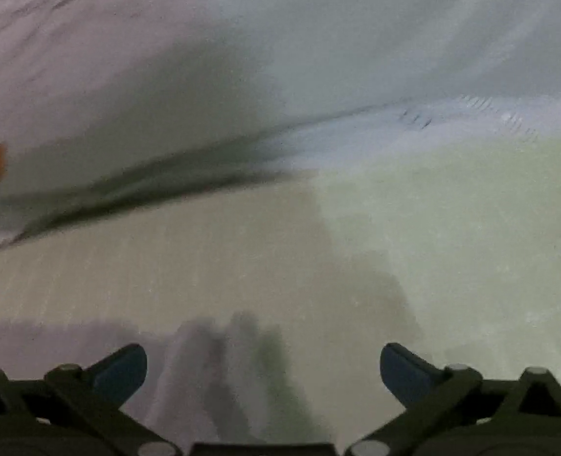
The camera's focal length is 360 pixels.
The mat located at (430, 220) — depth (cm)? 27.8 centimetres.
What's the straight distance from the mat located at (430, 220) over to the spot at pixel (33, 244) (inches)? It's about 16.6 inches.
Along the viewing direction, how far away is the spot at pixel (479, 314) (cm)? Depth: 20.5 centimetres.
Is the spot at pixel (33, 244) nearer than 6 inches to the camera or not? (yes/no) no
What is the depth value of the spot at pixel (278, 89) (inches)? Looks like 12.4 inches.
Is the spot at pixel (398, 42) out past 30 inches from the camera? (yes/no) no
